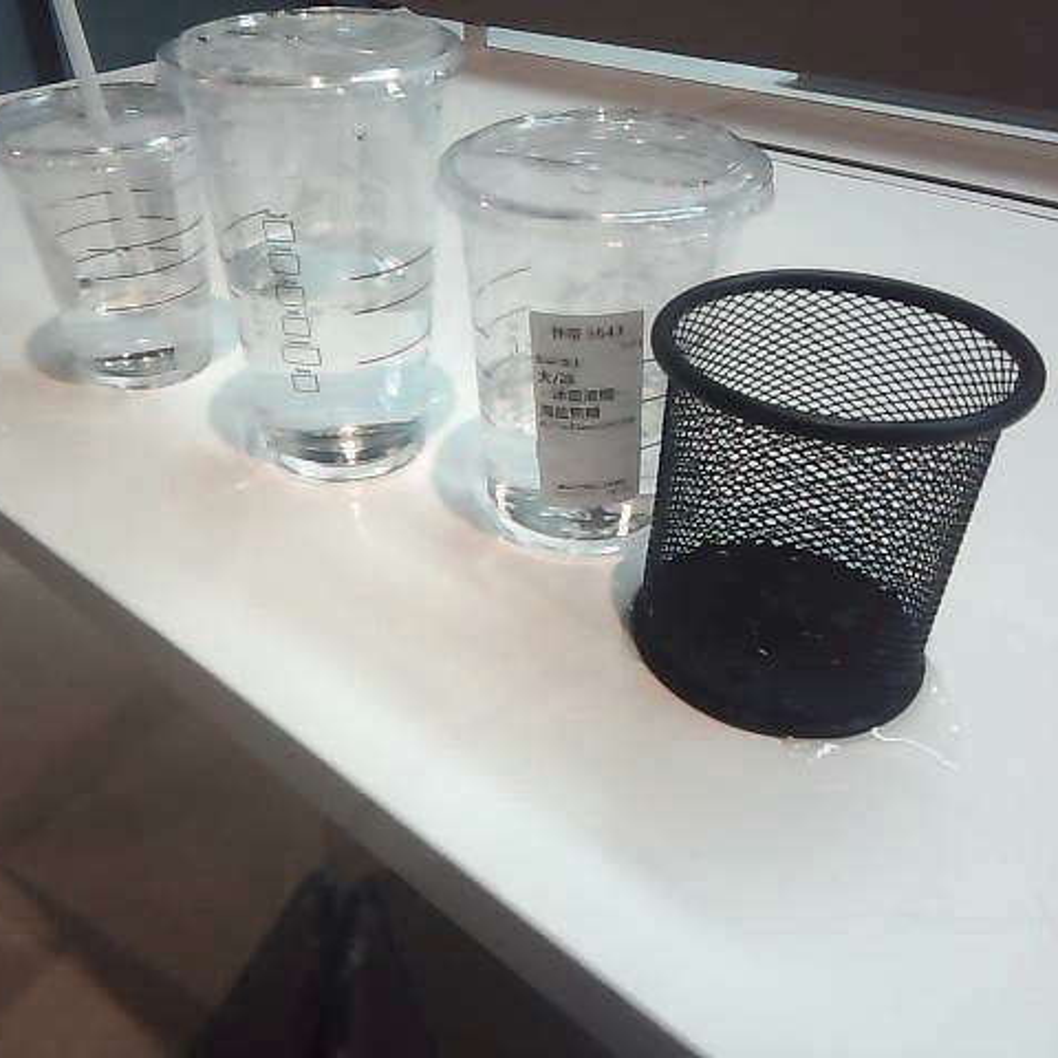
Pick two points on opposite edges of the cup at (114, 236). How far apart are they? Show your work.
Actual span ≈ 12.9 cm
Opposite edges: (64, 86), (164, 385)
Span in pixels = √((164 − 64)² + (385 − 86)²) = 315 px
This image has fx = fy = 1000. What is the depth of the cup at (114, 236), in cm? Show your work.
Distance = focal length × actual span / span in pixels = 1000 × 12.9 / 315 = 41.0 cm
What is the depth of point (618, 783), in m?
0.26
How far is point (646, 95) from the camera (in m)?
0.82
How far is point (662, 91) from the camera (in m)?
0.83
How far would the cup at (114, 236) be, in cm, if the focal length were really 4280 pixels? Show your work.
Distance = focal length × actual span / span in pixels = 4280 × 12.9 / 315 = 175.3 cm
